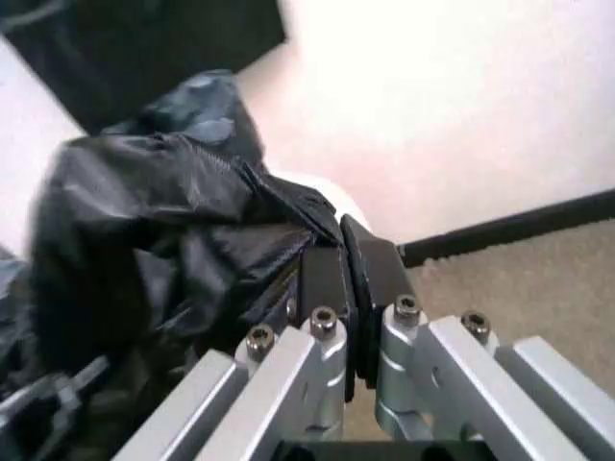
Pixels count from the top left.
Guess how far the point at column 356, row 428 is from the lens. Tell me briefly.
That's 52.9 cm.
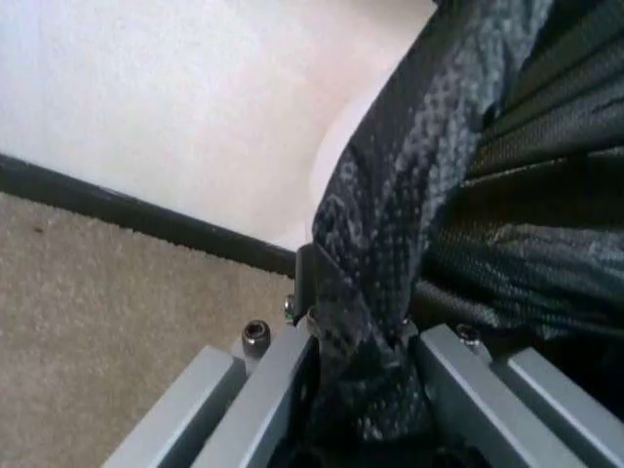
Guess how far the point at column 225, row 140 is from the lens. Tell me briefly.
That's 37.2 cm.
